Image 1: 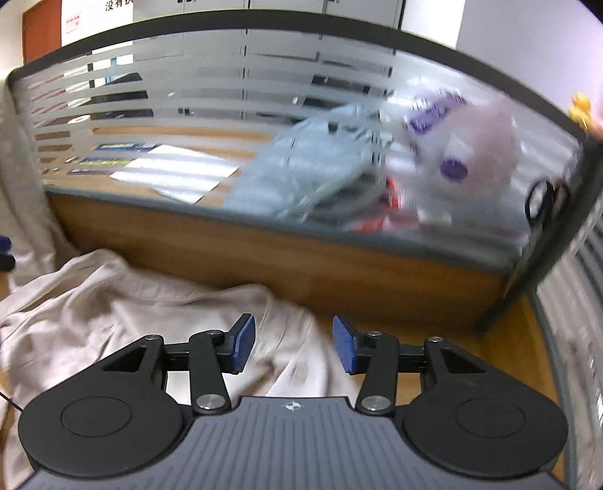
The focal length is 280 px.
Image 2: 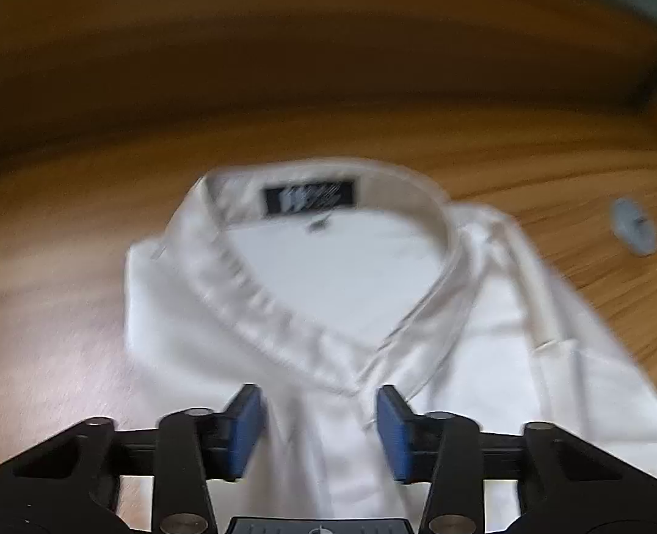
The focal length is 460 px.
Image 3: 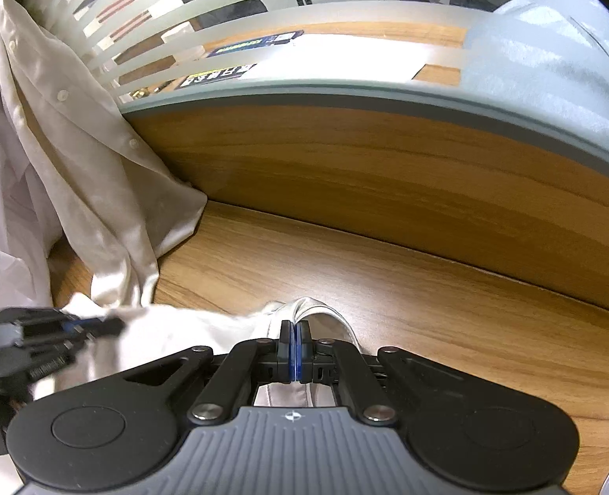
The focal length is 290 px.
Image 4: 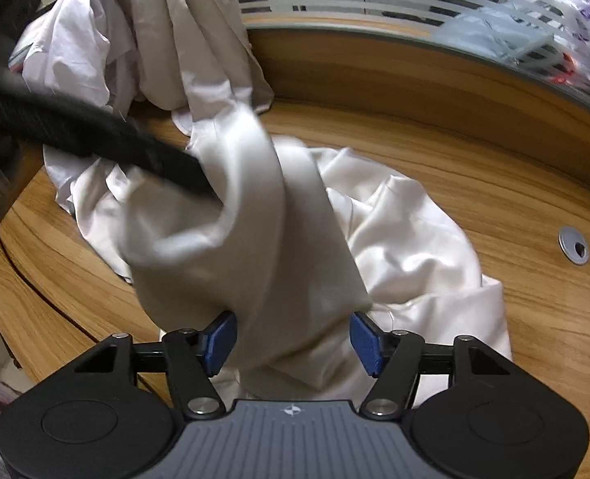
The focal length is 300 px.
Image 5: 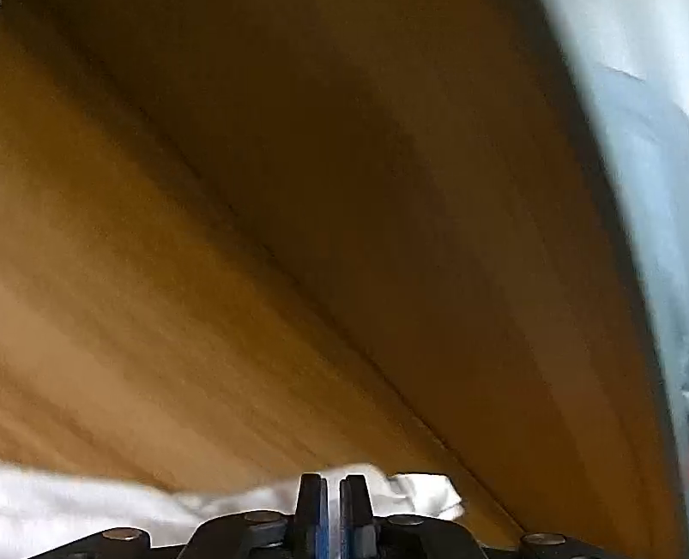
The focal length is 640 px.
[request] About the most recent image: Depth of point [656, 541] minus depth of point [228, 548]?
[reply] The depth offset of point [656, 541] relative to point [228, 548] is 0.349 m.
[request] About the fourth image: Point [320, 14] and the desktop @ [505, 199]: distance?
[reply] The straight-line distance between point [320, 14] and the desktop @ [505, 199] is 0.341 m.
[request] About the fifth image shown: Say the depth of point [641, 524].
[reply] The z-distance from the camera to point [641, 524] is 0.410 m.
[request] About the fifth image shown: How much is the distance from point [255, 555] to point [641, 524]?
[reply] In the real scene, point [255, 555] and point [641, 524] are separated by 0.427 m, point to point.
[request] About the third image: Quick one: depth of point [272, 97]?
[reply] Point [272, 97] has a depth from the camera of 0.149 m.
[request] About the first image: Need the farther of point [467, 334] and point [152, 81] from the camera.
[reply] Of point [467, 334] and point [152, 81], the more distant from the viewpoint is point [467, 334].
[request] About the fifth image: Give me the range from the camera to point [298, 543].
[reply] The camera sees point [298, 543] at a depth of 0.085 m.
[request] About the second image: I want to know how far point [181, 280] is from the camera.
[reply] The z-distance from the camera to point [181, 280] is 0.191 m.
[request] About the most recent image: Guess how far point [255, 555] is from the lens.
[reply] By my estimate, point [255, 555] is 0.079 m from the camera.
